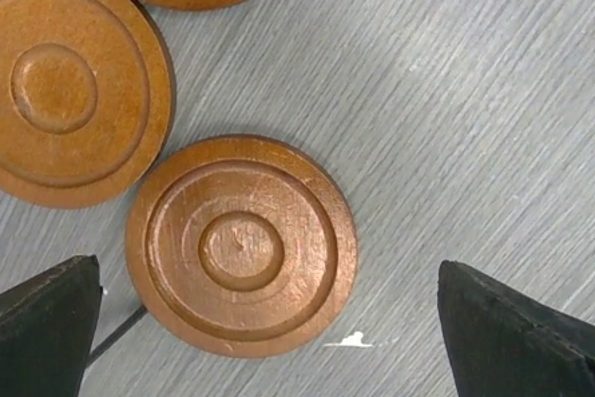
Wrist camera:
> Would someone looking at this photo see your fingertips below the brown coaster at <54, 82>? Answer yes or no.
Yes.
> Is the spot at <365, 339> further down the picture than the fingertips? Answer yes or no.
Yes.
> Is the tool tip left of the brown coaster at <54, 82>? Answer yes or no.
no
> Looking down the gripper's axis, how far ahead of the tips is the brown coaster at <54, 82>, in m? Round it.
That'd be 0.13 m.
